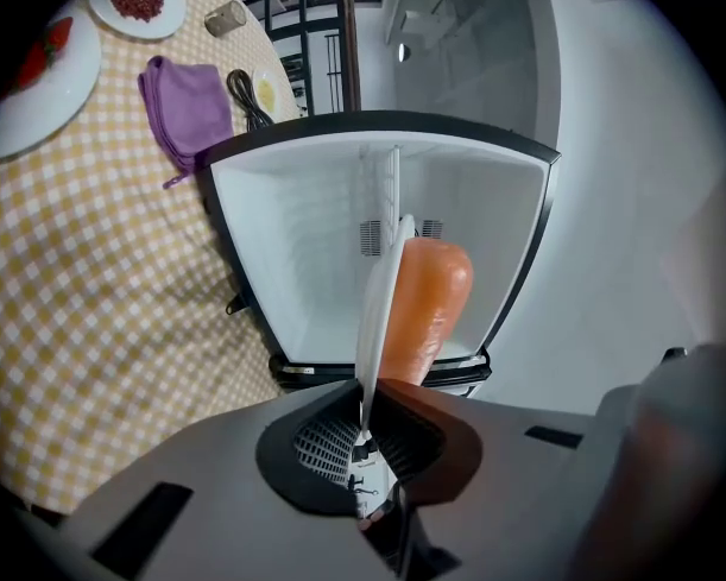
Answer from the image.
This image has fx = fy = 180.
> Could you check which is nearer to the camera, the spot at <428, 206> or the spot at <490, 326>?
Of the spot at <428, 206> and the spot at <490, 326>, the one in front from the camera's view is the spot at <490, 326>.
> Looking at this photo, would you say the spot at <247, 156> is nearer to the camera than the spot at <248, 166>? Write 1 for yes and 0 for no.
1
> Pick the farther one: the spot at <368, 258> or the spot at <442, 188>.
Between the spot at <368, 258> and the spot at <442, 188>, the more distant from the lens is the spot at <368, 258>.
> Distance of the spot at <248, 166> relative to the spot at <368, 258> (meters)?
The distance of the spot at <368, 258> from the spot at <248, 166> is about 0.299 meters.
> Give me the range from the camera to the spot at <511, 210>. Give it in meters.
The spot at <511, 210> lies at roughly 0.193 meters from the camera.
